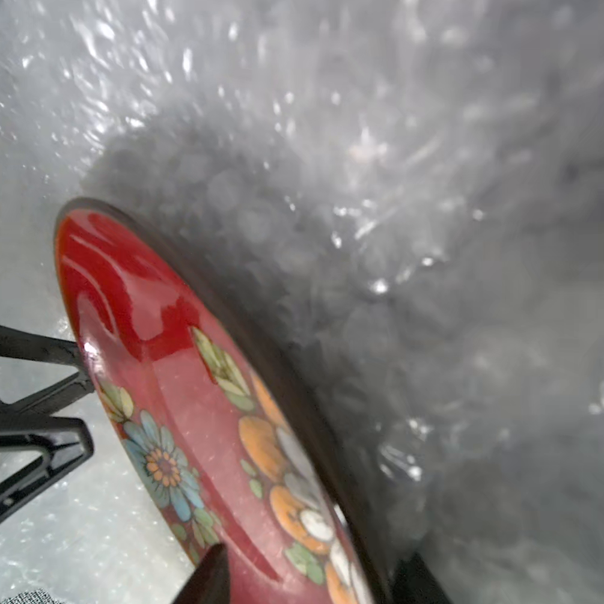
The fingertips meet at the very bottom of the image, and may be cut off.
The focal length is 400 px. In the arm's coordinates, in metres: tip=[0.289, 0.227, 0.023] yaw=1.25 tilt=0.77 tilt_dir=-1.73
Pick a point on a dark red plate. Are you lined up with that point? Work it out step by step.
Dark red plate: pixel (162, 390)
Spot straight below the gripper: (337, 549)
Error right in the image ≈ -0.076 m
Error up in the image ≈ 0.006 m
Image right, in the arm's axes = (cos(yaw), sin(yaw)) = (cos(1.25), sin(1.25)) = (0.315, 0.949)
Image up, in the arm's axes = (-sin(yaw), cos(yaw)) = (-0.949, 0.315)
Move = error right × image right + error up × image up = -0.076 × (0.315, 0.949) + 0.006 × (-0.949, 0.315) = (-0.030, -0.070) m
Goal = tip + move = (0.289, 0.227) + (-0.030, -0.070) = (0.259, 0.157) m
Distance to move = √((-0.030)² + (-0.070)²) = 0.076 m
Lined up (within 0.02 m)? 0.076 ≥ 0.02, so no
